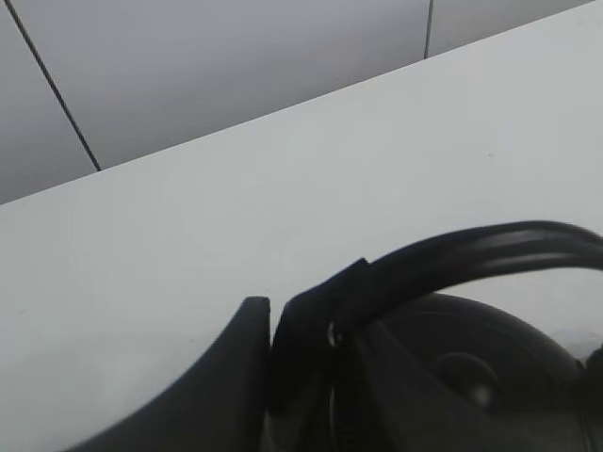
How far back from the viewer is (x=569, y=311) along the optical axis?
0.901ft

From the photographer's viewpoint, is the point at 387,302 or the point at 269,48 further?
the point at 269,48

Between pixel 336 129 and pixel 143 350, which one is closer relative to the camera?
pixel 143 350

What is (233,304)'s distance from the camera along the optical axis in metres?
0.31

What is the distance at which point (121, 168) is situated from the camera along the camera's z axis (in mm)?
426

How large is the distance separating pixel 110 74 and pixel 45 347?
237 mm

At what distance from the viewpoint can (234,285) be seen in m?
0.32

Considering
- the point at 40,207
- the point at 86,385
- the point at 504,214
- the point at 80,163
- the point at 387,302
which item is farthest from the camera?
the point at 80,163

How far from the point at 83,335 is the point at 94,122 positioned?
21.6cm

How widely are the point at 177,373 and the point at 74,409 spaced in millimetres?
60

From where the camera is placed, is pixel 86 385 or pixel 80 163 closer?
pixel 86 385

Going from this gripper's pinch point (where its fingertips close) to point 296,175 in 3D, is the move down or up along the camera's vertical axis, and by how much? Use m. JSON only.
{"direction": "up", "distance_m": 0.057}

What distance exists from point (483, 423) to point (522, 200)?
306 mm

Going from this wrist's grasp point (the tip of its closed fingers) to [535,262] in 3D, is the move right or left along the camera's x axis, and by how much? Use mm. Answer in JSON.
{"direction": "right", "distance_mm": 47}

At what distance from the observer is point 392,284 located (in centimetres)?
9.5

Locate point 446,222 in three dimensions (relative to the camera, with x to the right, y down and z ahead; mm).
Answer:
(104, 12, 332)

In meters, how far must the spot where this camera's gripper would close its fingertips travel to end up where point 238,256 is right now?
0.22

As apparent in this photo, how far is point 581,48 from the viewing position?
0.46 m

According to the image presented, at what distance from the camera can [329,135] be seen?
0.42m

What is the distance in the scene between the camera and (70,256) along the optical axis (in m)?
0.35

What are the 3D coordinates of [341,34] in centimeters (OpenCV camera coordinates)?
(4.3, -17.8, 48.5)

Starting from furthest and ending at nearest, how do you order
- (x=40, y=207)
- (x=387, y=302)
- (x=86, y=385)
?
(x=40, y=207)
(x=86, y=385)
(x=387, y=302)

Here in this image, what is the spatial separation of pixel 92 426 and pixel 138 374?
0.04 metres

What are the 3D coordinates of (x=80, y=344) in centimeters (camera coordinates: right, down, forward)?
(-14.0, 8.9, 30.0)

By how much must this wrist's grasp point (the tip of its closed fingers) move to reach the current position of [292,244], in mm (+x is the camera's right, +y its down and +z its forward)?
(-5, -4, 214)

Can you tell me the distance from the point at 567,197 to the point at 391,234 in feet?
0.42

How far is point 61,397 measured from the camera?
0.28 metres
